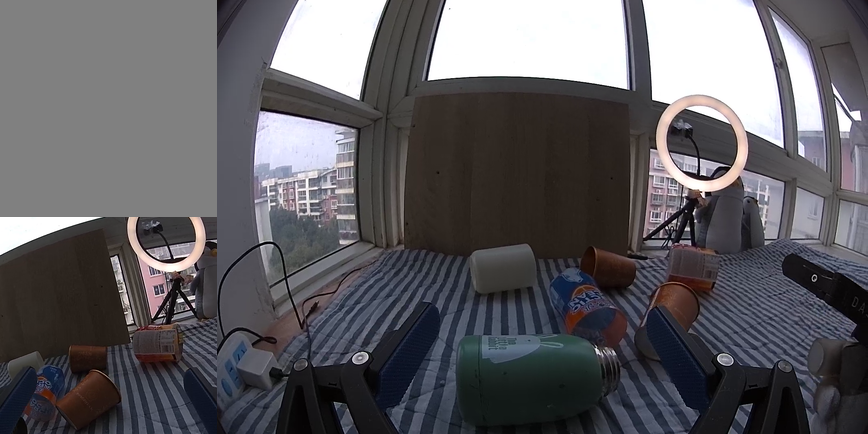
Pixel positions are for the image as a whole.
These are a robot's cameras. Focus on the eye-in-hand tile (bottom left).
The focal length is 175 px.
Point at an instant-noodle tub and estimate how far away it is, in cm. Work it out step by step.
Location: (157, 346)
Opposite edges: (156, 325), (158, 361)
Size in pixels = √((158 − 156)² + (361 − 325)²) = 36 px
Actual size ≈ 7.7 cm
Distance from the camera = focal length × actual size ÷ size in pixels = 175 × 7.7 ÷ 36 = 37.4 cm
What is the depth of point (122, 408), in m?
0.255
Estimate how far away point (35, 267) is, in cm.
58.6
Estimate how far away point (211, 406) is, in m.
0.066
